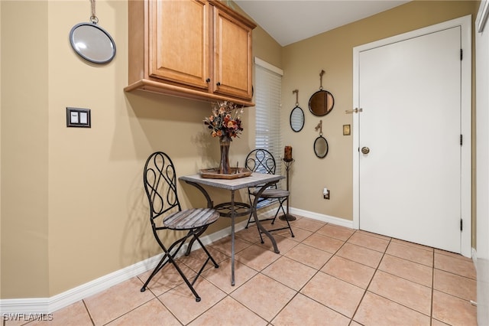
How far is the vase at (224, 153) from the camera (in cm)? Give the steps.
Opposite edges: (224, 137), (224, 173)
Physical size ~ 34.6 cm
Apparent size = 173 - 137 = 36 px
Focal length ~ 220 px
Distance from the camera = focal length * physical size / apparent size = 220 * 34.6 / 36 = 211.4 cm
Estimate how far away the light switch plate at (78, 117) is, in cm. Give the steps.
Opposite edges: (66, 117), (90, 117)
Physical size ~ 17.0 cm
Apparent size = 90 - 66 = 24 px
Distance from the camera = focal length * physical size / apparent size = 220 * 17.0 / 24 = 155.8 cm
